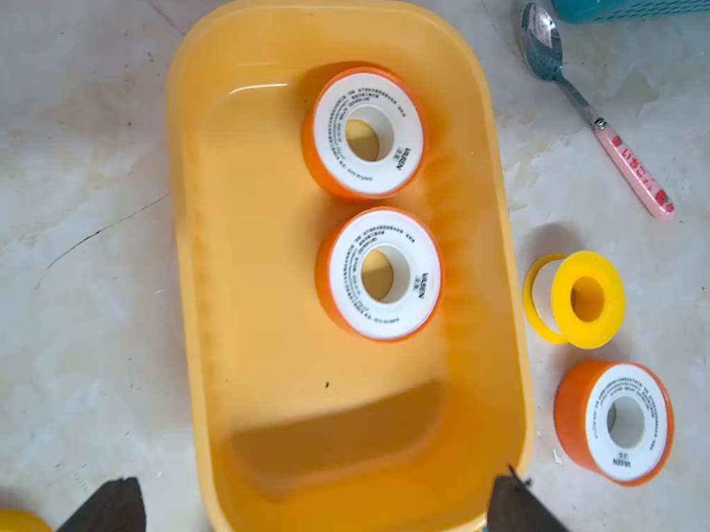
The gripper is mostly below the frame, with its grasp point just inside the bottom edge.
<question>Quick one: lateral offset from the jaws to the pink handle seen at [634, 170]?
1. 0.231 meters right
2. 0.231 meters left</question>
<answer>1.</answer>
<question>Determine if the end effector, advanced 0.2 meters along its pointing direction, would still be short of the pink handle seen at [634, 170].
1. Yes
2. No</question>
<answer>1.</answer>
